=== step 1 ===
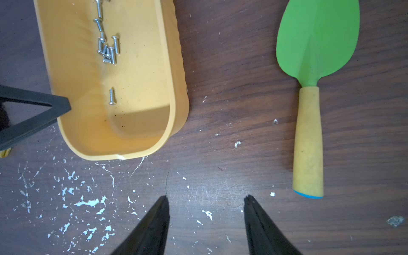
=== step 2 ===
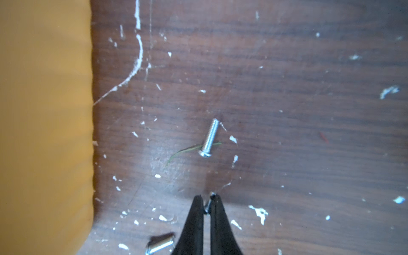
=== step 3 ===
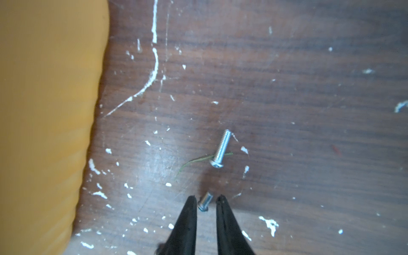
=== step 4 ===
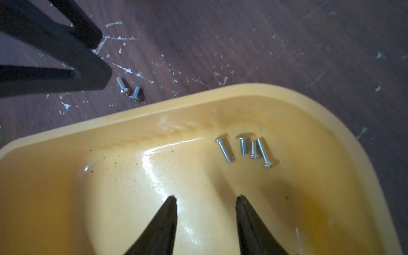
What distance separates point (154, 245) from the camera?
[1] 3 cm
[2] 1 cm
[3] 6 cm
[3] 6 cm
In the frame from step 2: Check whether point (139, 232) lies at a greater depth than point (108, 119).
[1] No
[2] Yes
[2] Yes
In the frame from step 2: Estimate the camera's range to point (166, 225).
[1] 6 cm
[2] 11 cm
[2] 11 cm
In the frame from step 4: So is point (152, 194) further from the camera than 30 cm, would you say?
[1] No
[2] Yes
[1] No
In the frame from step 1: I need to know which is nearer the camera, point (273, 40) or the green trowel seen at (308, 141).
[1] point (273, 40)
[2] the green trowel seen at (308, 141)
[2] the green trowel seen at (308, 141)
